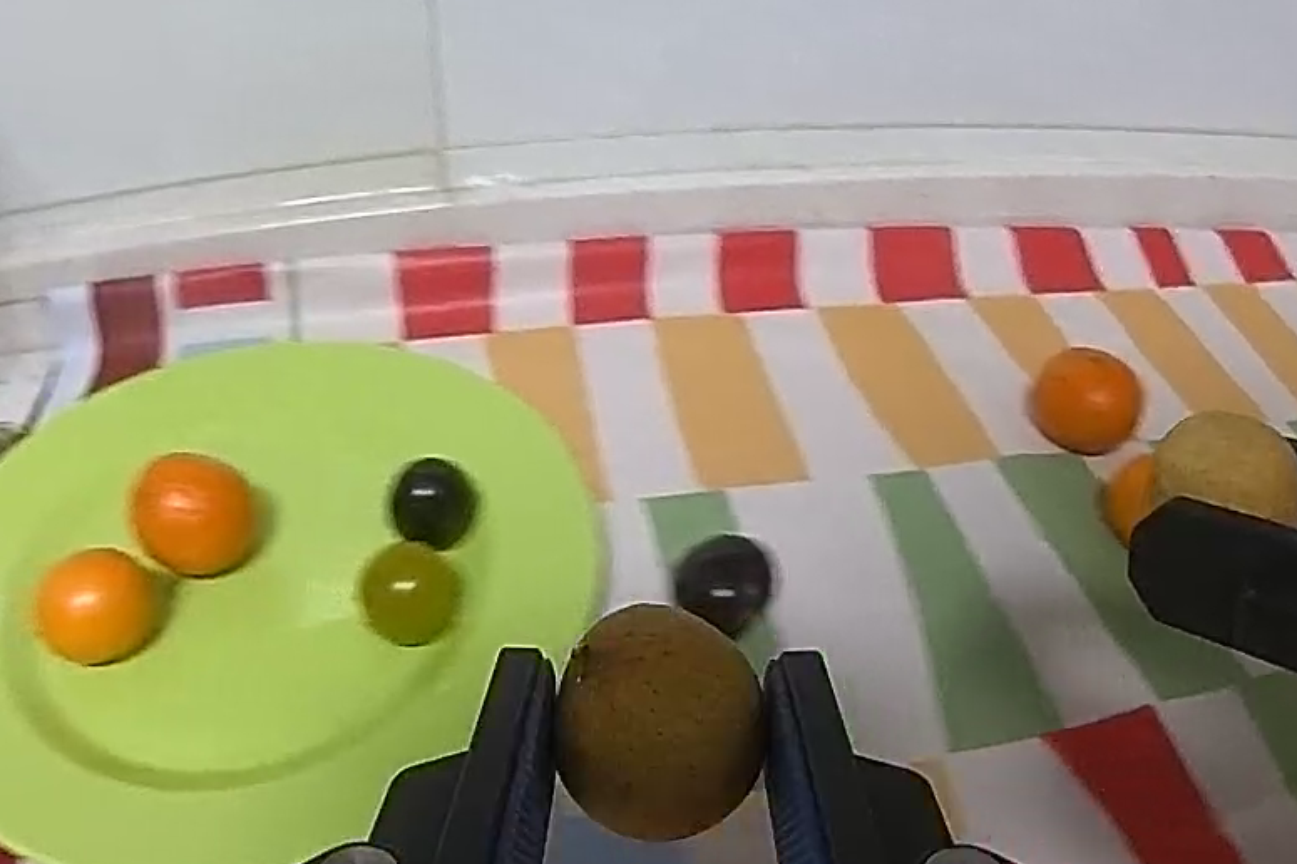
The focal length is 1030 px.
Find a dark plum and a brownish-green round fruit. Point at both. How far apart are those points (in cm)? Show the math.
Dark plum: pixel (727, 580), depth ≈ 28.1 cm
Brownish-green round fruit: pixel (661, 764), depth ≈ 10.9 cm
Difference in the image plane ≈ 2.0 cm
Depth difference = 28.1 - 10.9 = 17.2 cm
Straight-line distance = sqrt(difference in the image plane^2 + depth difference^2) = sqrt(2.0^2 + 17.2^2) = 17.3 cm
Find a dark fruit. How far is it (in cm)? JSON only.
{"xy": [434, 499], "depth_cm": 29.7}
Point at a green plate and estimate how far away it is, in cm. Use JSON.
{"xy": [201, 764], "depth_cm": 24.1}
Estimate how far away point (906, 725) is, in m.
0.27
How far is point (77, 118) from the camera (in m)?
0.37
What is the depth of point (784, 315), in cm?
43.2
